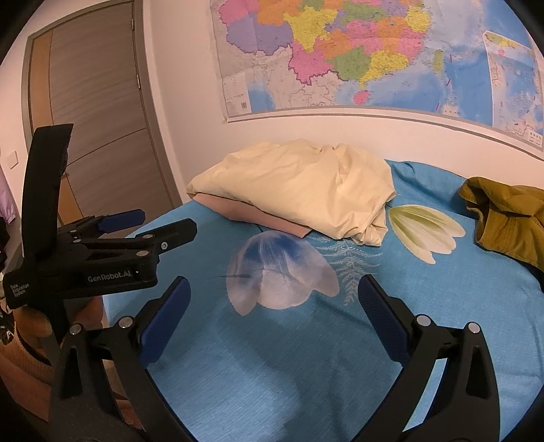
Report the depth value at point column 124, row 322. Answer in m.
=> Somewhere near 0.060 meters.
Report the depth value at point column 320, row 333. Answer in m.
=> Somewhere near 0.163 meters.
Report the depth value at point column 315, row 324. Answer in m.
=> Somewhere near 0.172 meters.
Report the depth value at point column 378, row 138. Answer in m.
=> Somewhere near 0.362 meters.
